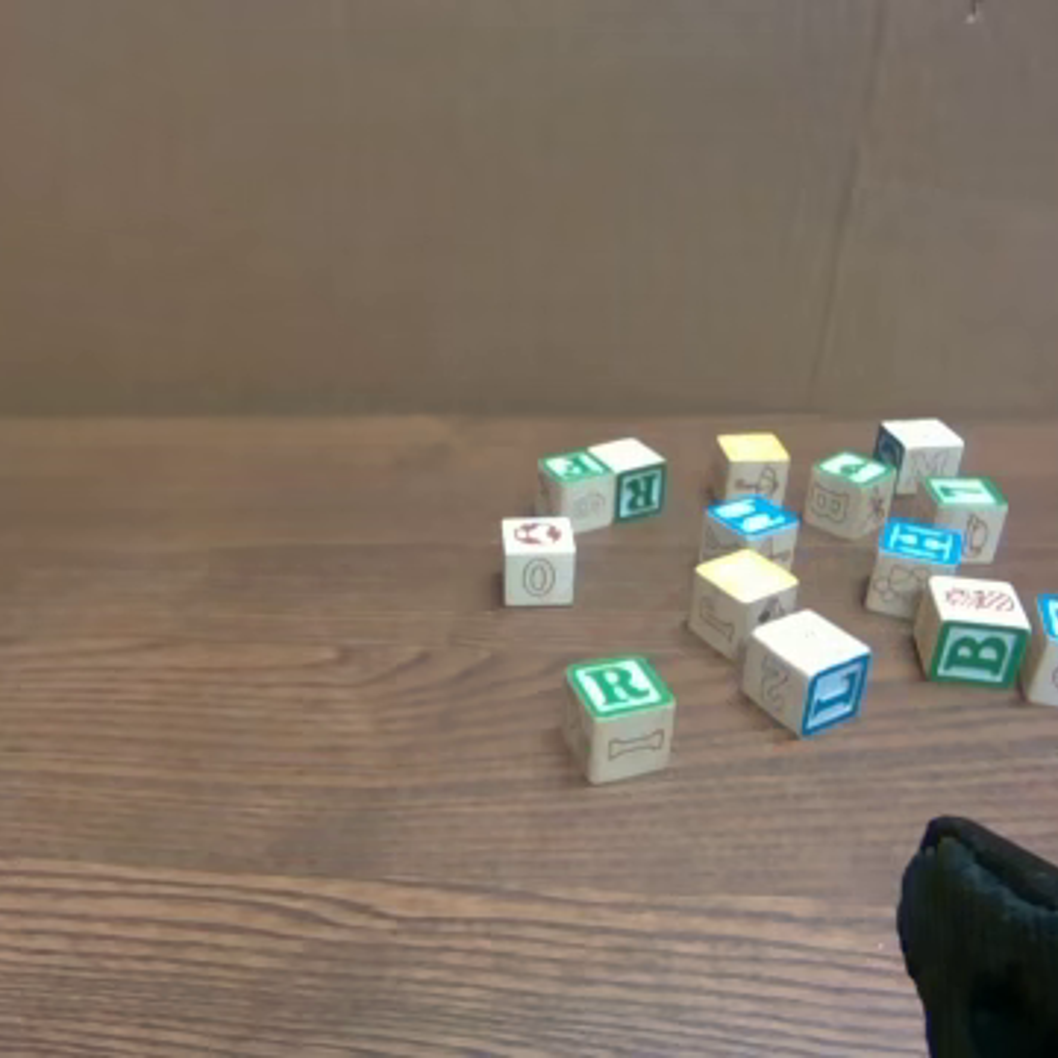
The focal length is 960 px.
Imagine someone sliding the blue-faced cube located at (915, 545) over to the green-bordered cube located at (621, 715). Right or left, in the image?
left
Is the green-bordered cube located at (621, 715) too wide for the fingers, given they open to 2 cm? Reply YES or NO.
YES
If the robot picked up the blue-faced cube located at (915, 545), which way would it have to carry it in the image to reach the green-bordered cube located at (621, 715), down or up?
down
